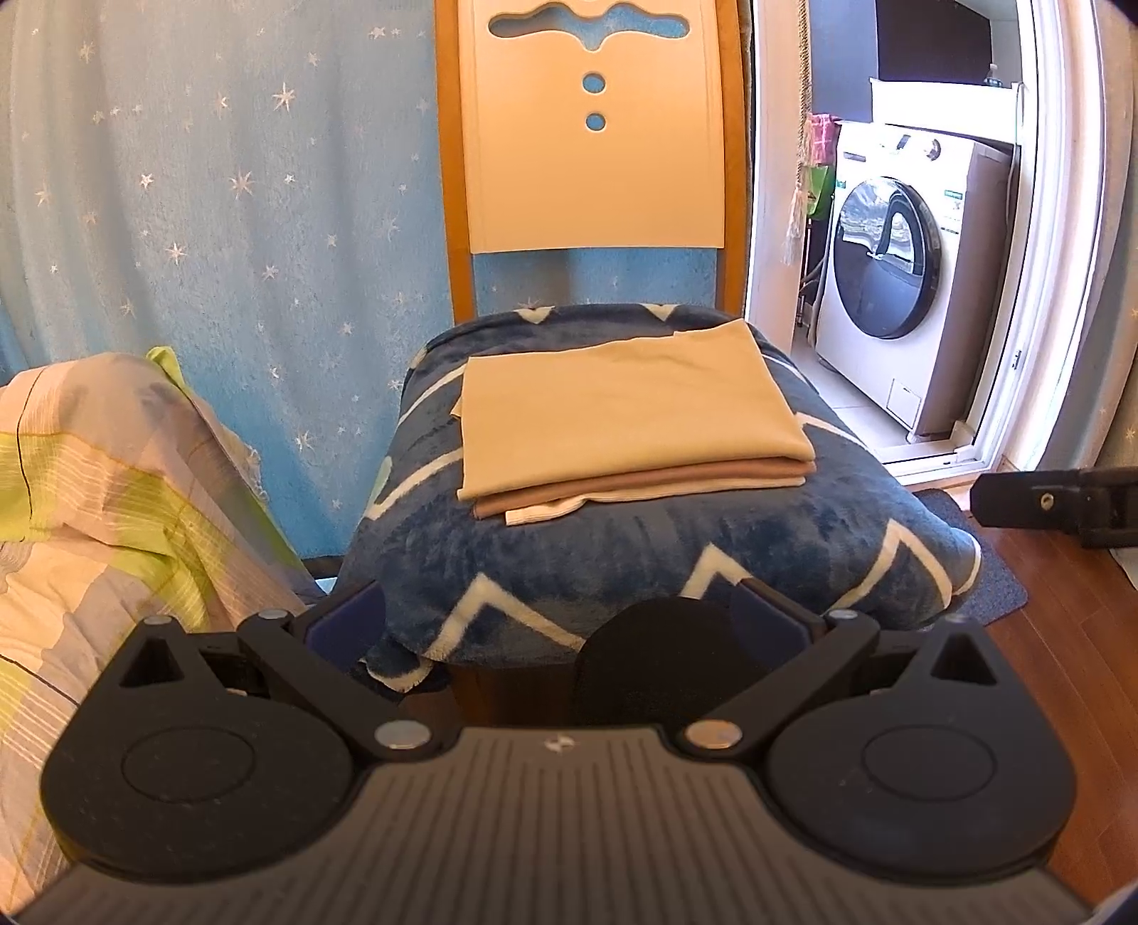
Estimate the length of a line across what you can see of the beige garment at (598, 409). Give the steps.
Actual size ≈ 27.5 cm
Opposite edges: (461, 425), (778, 390)
Size in pixels = sqrt((778 - 461)^2 + (425 - 390)^2) = 319 px
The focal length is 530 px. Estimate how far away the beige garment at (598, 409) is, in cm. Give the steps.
Depth = focal length * actual size / size in pixels = 530 * 27.5 / 319 = 45.7 cm
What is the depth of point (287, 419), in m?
0.714
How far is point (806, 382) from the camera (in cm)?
57.4
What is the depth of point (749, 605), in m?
0.128
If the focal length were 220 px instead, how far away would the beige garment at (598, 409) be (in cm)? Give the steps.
Depth = focal length * actual size / size in pixels = 220 * 27.5 / 319 = 19.0 cm
